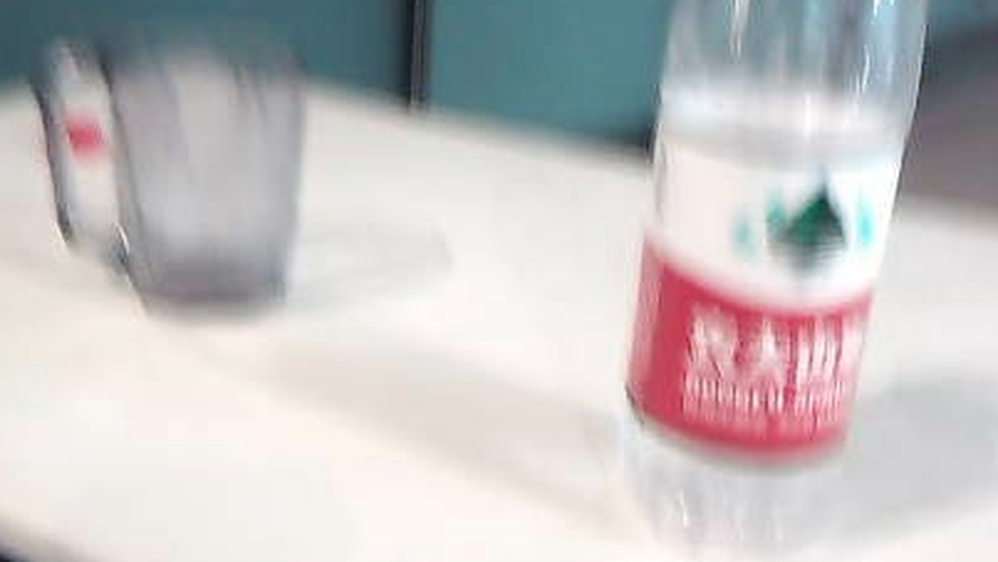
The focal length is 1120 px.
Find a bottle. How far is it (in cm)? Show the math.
Pixel: (793, 58)
Endpoints: (660, 111), (903, 145)
Size in the image = √((903 − 660)² + (145 − 111)²) = 245 px
Actual size ≈ 6.0 cm
Distance from the camera = focal length × actual size / size in the image = 1120 × 6.0 / 245 = 27.4 cm
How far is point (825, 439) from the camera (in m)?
0.309
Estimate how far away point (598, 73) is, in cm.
254.9
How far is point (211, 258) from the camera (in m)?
0.445
